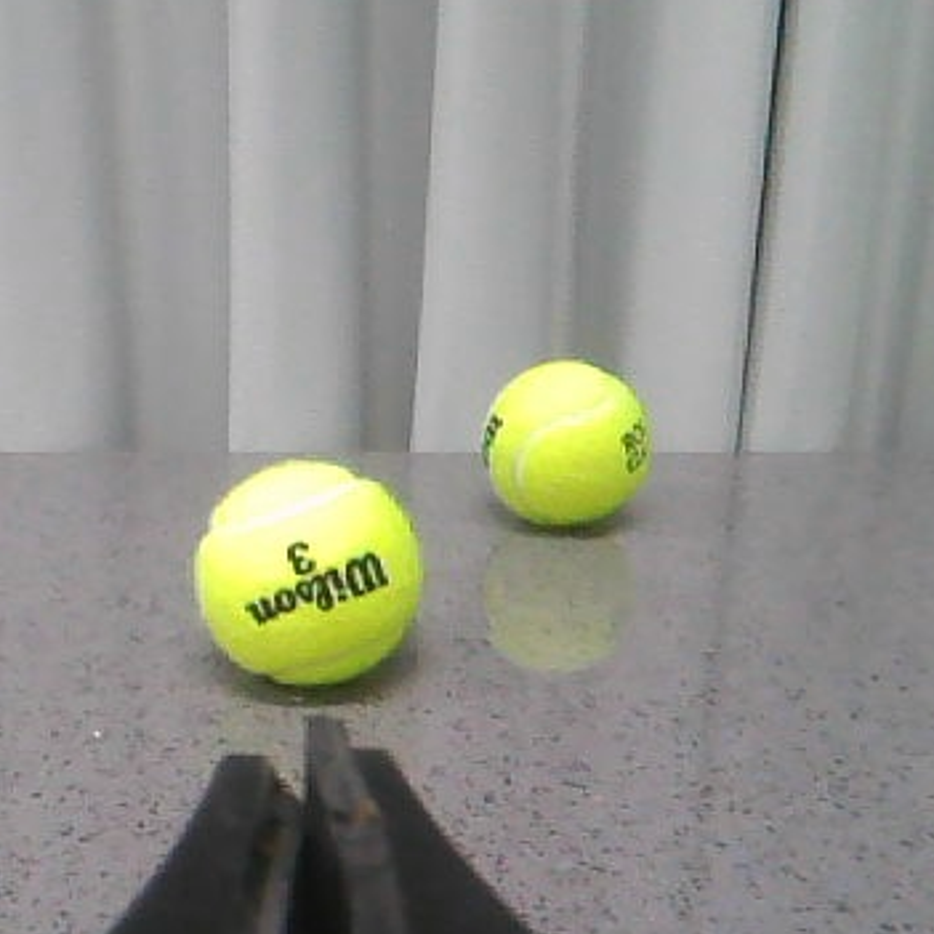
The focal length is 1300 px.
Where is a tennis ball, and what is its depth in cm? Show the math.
Pixel: (310, 576)
Opposite edges: (206, 534), (415, 614)
Size in pixels = sqrt((415 - 206)^2 + (614 - 534)^2) = 224 px
Physical size ≈ 6.6 cm
Depth = focal length * physical size / size in pixels = 1300 * 6.6 / 224 = 38.3 cm
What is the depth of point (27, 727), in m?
0.384
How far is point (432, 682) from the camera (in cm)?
40.4
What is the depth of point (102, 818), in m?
0.333
